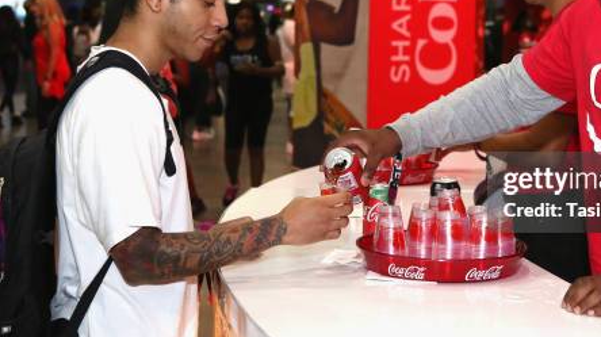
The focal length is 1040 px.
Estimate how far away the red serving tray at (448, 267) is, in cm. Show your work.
Edge pixels: (362, 255), (516, 272)
Physical size ≈ 31.8 cm
Apparent size = √((516 − 362)² + (272 − 255)²) = 155 px
Depth = focal length × physical size ÷ apparent size = 1040 × 31.8 ÷ 155 = 213.4 cm
